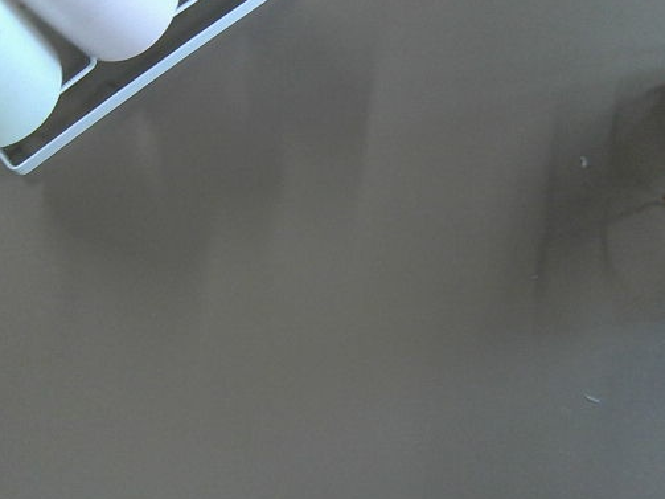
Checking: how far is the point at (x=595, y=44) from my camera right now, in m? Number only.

0.478

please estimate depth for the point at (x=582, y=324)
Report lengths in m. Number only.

0.441

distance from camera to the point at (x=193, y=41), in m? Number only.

0.442

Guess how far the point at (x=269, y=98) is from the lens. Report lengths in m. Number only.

0.447

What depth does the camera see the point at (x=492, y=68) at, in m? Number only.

0.466

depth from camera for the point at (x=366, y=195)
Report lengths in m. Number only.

0.441

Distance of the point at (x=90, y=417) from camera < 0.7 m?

Yes

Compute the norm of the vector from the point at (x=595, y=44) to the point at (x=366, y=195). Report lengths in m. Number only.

0.215

